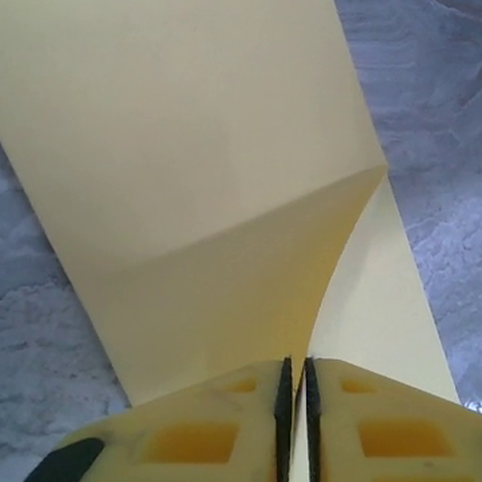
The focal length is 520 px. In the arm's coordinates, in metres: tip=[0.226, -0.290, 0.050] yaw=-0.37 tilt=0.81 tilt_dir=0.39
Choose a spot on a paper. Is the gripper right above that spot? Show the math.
Paper: pixel (139, 17)
Spot straight below the gripper: (202, 349)
Gap right in the picture ≈ -0.018 m
Gap up in the picture ≈ 0.074 m
Picture right, in the arm's axes = (cos(yaw), sin(yaw)) = (cos(-0.37), sin(-0.37)) = (0.932, -0.362)
Picture up, in the arm's axes = (-sin(yaw), cos(yaw)) = (0.362, 0.932)
Move = gap right × picture right + gap up × picture up = -0.018 × (0.932, -0.362) + 0.074 × (0.362, 0.932) = (0.010, 0.075) m
Goal = tip + move = (0.226, -0.290) + (0.010, 0.075) = (0.236, -0.215) m
Distance to move = √(0.010² + 0.075²) = 0.076 m
Lined up (within 0.02 m)? 0.076 ≥ 0.02, so no
